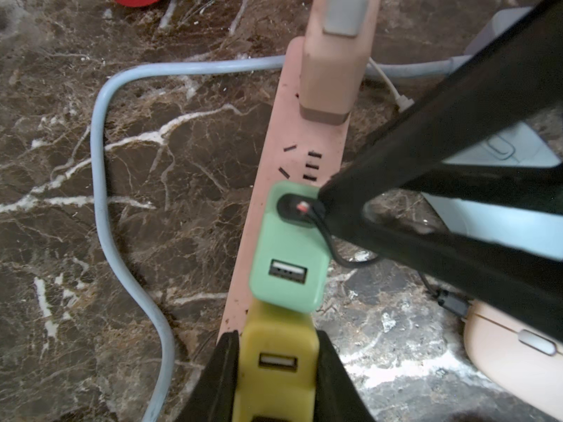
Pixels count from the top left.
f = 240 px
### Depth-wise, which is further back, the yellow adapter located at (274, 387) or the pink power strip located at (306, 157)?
the pink power strip

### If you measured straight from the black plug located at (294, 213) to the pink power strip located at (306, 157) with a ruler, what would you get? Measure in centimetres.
6.1 cm

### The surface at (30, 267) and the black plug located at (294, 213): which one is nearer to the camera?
the black plug located at (294, 213)

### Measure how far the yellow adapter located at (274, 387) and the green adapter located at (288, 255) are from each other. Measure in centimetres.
3.8 cm

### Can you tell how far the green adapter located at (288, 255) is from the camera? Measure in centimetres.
8.2 cm

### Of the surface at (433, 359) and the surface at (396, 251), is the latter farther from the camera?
no

